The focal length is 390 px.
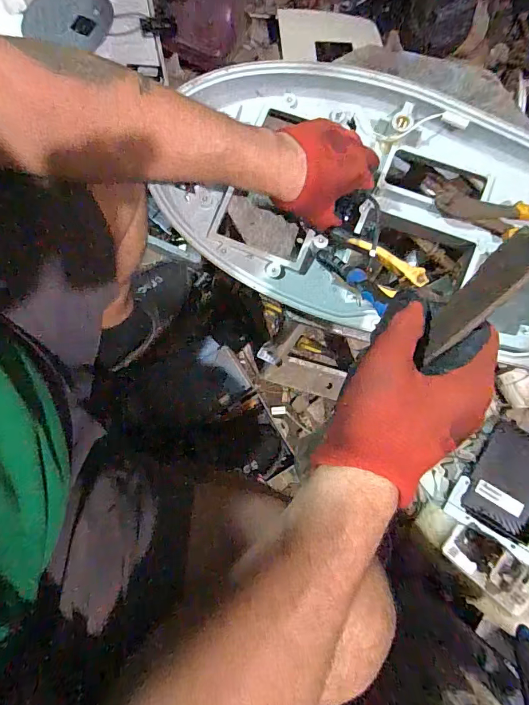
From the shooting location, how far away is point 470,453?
788 millimetres

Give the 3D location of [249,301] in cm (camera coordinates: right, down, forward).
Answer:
(-3.5, -10.9, 81.9)

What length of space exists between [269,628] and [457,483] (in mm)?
644

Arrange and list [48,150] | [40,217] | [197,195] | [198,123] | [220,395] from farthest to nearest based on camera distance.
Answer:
[220,395]
[197,195]
[40,217]
[198,123]
[48,150]

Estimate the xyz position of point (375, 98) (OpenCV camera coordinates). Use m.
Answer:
(0.129, -0.299, 0.448)

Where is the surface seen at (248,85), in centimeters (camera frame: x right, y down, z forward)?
(-2.0, -32.4, 45.4)

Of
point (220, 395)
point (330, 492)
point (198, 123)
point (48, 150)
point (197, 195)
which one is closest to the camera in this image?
point (330, 492)

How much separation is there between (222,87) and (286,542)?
48.9cm

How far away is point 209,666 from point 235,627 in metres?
0.02

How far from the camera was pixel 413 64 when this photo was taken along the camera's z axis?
51.4 cm

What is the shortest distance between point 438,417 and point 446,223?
12.64 inches

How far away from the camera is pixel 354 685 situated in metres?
0.28

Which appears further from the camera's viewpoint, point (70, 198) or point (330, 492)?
point (70, 198)

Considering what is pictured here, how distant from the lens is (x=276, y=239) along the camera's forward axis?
482 millimetres

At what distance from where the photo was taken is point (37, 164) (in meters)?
0.28

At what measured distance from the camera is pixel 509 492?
0.75m

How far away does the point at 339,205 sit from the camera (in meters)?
0.45

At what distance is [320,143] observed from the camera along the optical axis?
371 mm

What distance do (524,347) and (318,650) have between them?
1.107 feet

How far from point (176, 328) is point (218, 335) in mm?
88

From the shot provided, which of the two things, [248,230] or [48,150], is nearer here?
[48,150]

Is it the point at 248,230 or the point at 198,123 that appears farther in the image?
the point at 248,230

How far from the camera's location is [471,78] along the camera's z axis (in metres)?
0.52
